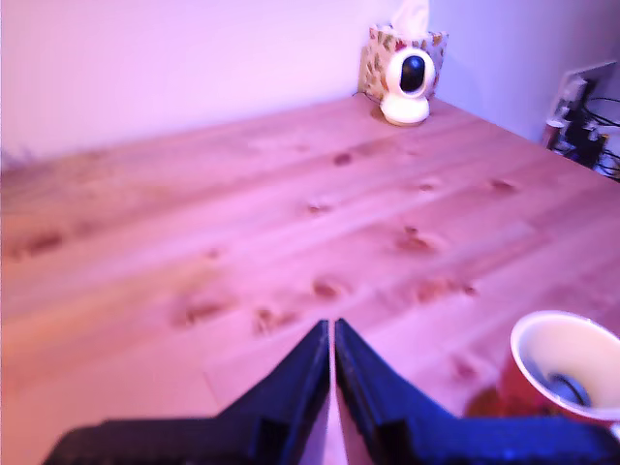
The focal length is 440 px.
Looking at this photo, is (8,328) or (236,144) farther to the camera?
(236,144)

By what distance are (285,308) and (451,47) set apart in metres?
0.83

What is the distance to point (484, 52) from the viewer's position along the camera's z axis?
1073 mm

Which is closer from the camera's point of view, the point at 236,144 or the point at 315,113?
the point at 236,144

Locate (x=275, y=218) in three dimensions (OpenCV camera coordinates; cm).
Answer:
(-4.7, -2.3, 55.1)

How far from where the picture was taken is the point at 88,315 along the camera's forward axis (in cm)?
42.4

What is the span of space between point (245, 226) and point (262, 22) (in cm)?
39.2

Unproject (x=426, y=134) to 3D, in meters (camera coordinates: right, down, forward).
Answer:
(0.192, -0.173, 0.740)

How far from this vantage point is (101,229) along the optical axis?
52.9 cm

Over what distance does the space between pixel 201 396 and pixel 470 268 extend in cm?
30.7

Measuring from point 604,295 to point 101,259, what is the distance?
53.7 centimetres

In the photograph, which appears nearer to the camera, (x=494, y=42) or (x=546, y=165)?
(x=546, y=165)

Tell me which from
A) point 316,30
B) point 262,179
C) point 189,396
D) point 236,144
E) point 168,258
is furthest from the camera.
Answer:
point 316,30

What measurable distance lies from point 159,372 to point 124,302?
0.320 feet

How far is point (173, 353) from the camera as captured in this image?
39.2 centimetres

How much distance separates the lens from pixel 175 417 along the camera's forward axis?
345 millimetres

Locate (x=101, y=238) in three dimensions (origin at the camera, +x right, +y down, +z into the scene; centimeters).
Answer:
(-24.8, 0.3, 51.4)

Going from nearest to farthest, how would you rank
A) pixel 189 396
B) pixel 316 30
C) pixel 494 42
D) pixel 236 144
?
pixel 189 396
pixel 236 144
pixel 316 30
pixel 494 42

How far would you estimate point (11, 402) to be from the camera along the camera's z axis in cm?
35.2

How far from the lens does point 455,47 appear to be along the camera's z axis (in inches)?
39.74

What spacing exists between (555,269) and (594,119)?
121.3 cm

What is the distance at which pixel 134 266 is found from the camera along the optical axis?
18.81 inches

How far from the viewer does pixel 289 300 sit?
0.44m
